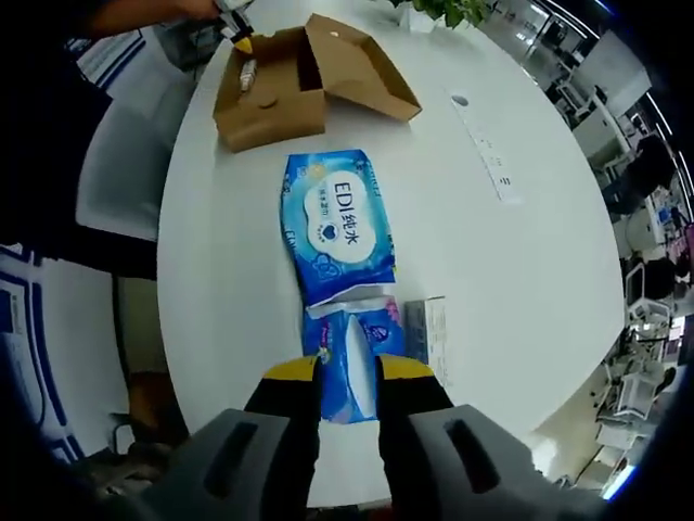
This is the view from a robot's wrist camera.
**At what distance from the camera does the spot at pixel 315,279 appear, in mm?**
Looking through the camera, the spot at pixel 315,279 is about 237 mm away.

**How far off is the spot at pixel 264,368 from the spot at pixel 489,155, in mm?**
The 3D distance between the spot at pixel 489,155 and the spot at pixel 264,368 comes to 501 mm.

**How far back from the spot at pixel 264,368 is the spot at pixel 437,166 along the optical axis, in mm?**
Relative to the spot at pixel 264,368, the spot at pixel 437,166 is further back by 75 mm.

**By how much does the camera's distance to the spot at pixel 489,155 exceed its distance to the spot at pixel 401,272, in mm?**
The depth of the spot at pixel 489,155 exceeds that of the spot at pixel 401,272 by 58 mm.

